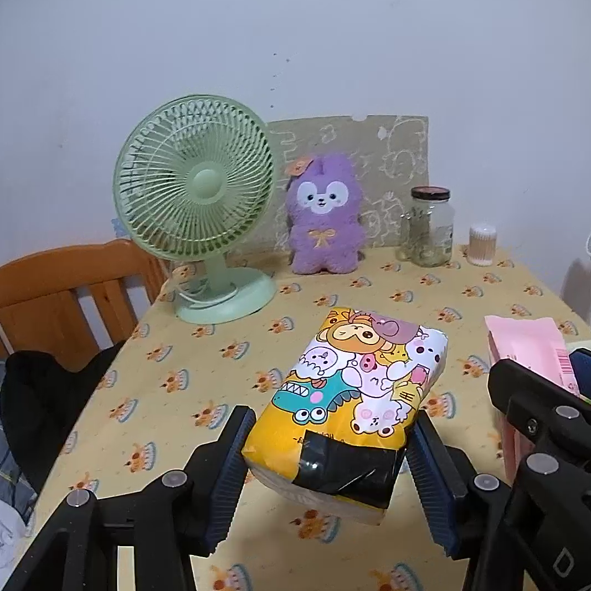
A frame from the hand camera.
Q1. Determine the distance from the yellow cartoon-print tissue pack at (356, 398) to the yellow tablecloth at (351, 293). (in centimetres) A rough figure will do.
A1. ~43cm

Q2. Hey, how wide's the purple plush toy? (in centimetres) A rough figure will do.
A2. ~13cm

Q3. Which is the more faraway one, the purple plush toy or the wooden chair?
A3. the wooden chair

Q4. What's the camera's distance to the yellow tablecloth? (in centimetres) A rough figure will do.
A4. ~53cm

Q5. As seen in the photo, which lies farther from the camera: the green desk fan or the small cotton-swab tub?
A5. the small cotton-swab tub

